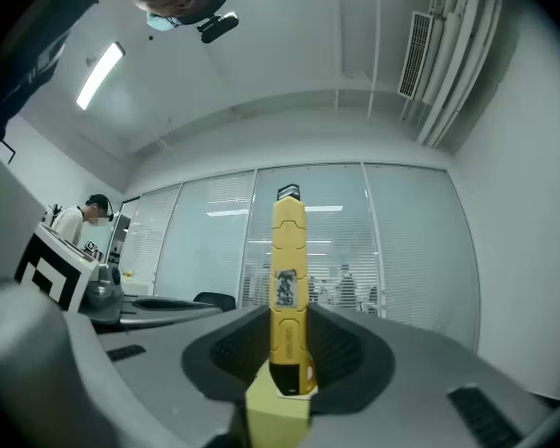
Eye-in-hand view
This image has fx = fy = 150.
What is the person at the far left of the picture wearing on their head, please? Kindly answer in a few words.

A dark cap

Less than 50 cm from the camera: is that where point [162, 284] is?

No.

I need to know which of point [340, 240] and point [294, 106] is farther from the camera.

point [294, 106]

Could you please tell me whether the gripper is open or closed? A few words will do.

Closed on an object

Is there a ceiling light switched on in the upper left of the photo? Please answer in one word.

Yes

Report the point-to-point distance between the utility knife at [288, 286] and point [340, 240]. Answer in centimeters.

103

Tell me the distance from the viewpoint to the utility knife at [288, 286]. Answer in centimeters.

10

